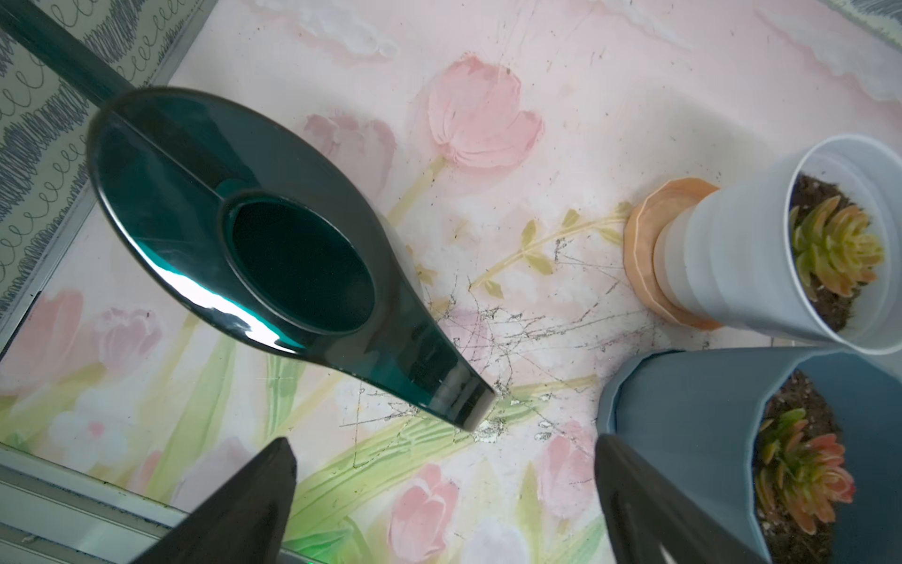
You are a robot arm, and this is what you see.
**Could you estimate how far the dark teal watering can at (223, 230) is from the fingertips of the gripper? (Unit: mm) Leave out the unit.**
106

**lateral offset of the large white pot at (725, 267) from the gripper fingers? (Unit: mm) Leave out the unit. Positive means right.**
194

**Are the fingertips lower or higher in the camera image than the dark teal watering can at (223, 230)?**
lower

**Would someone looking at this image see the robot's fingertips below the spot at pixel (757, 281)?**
yes

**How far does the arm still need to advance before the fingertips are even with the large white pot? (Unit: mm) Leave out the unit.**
135

